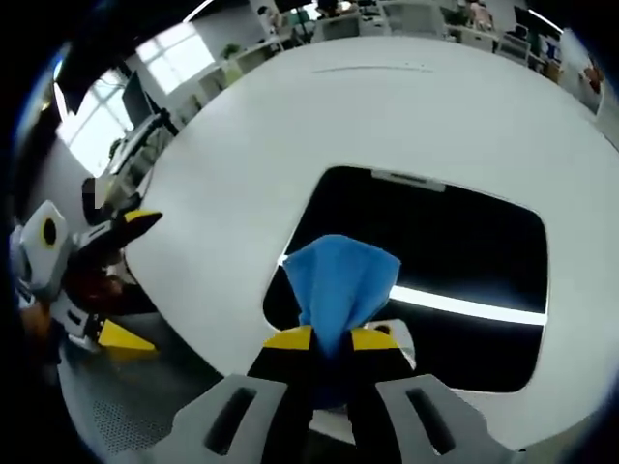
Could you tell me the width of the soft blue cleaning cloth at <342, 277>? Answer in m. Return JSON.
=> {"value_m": 0.058}
